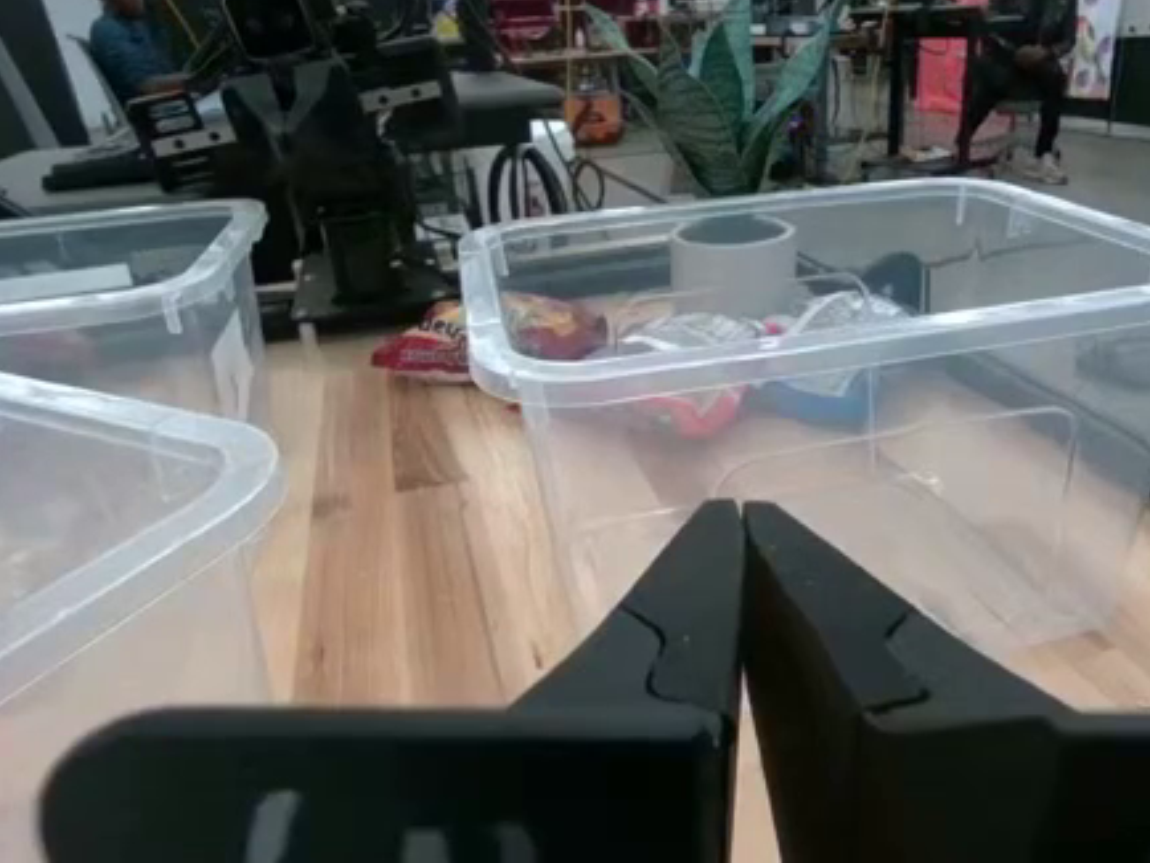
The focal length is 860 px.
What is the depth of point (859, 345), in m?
0.23
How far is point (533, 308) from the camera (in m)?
0.39
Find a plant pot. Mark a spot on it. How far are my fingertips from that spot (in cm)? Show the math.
Where the fingertips would meet: at (747, 539), depth ≈ 10.9 cm
Plant pot: at (735, 250), depth ≈ 41.1 cm
Forward = object depth - fingertip depth = 41.1 - 10.9 = 30.2 cm
Right of the fingertips ≈ 2.4 cm
Down from the fingertips ≈ -8.7 cm
Total distance = √(forward² + right² + down²) = √(30.2² + 2.4² + (-8.7)²) = 31.5 cm
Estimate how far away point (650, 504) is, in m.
0.25
